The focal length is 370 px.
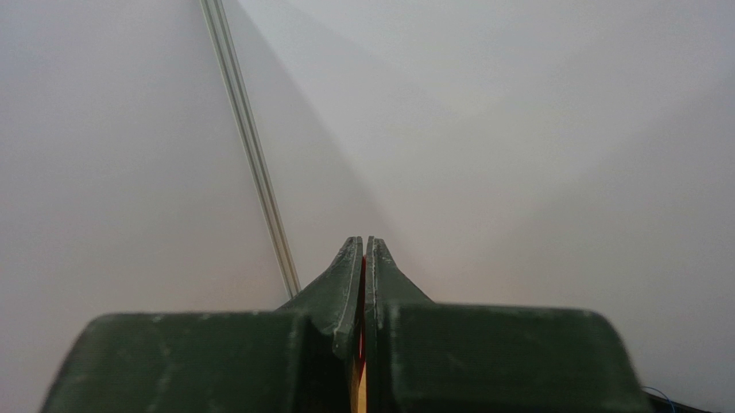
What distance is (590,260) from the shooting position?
625 millimetres

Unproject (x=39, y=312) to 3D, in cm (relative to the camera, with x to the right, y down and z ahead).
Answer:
(-55.5, 18.6, 63.0)

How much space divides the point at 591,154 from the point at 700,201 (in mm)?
150

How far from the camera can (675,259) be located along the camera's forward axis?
1.821 feet

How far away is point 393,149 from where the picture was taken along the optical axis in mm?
742

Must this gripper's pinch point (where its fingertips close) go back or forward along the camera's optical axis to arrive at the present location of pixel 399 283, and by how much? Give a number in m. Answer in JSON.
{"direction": "back", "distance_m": 0.053}

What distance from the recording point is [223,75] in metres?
0.881

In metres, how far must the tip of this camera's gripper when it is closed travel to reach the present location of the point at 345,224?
0.759

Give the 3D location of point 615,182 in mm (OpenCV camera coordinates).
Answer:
(381, -35, 553)

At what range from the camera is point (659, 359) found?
639 millimetres

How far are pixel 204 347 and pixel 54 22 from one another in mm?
834

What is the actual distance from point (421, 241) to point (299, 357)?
0.779m

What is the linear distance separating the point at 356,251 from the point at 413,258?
2.384ft

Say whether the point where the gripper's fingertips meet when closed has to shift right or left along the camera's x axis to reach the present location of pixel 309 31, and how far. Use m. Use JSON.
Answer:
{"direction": "left", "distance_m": 0.104}

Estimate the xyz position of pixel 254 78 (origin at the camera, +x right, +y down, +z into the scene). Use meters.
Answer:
(-0.253, -0.295, 0.861)

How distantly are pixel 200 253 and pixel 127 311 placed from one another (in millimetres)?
188

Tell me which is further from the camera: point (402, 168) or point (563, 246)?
point (402, 168)

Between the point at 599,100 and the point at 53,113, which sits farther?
the point at 53,113

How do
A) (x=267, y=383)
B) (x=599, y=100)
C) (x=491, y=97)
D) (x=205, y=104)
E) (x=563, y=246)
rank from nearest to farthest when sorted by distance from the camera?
1. (x=267, y=383)
2. (x=599, y=100)
3. (x=491, y=97)
4. (x=563, y=246)
5. (x=205, y=104)

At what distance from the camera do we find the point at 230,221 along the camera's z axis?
3.075ft

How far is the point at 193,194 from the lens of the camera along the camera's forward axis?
84.7cm

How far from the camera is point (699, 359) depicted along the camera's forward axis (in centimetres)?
60.4

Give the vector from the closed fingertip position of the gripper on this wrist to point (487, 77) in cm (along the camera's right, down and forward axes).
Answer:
(20.0, -22.1, 43.9)

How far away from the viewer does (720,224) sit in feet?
1.664

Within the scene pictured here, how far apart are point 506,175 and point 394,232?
0.287 meters

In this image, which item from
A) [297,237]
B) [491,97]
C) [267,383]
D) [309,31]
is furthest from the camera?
[297,237]

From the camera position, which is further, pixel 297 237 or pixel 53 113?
pixel 297 237
